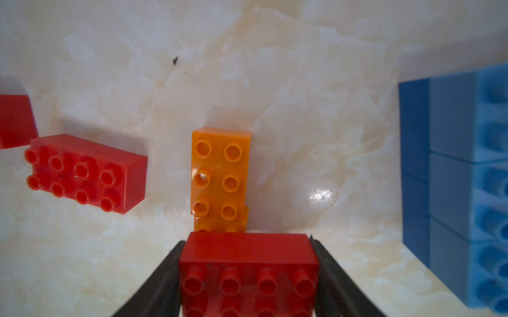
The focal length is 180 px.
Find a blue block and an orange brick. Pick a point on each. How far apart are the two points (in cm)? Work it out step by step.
Blue block: at (415, 188), depth ≈ 9.8 cm
Orange brick: at (221, 148), depth ≈ 9.1 cm
Offset across the image ≈ 10.8 cm
Depth offset = 9.8 - 9.1 = 0.7 cm
Straight-line distance = √(offset across the image² + depth offset²) = √(10.8² + 0.7²) = 10.8 cm
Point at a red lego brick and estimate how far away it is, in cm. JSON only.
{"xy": [89, 172], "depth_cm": 10.3}
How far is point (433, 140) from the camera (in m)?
0.083
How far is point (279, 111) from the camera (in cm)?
10.7
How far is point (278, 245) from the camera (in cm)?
8.4
